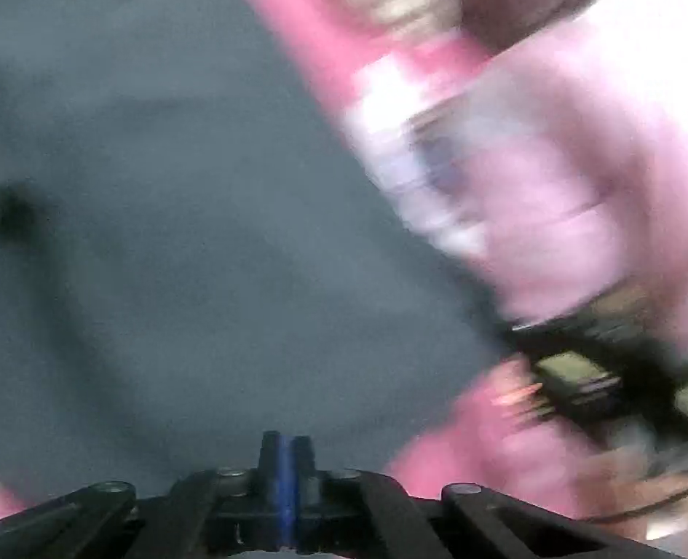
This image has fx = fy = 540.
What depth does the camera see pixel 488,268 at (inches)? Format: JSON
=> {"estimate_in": 19.5}
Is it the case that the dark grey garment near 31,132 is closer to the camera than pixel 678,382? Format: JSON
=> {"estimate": true}
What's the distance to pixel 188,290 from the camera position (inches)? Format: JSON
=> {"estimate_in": 7.9}
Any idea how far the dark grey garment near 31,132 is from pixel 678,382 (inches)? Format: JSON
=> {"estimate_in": 13.5}
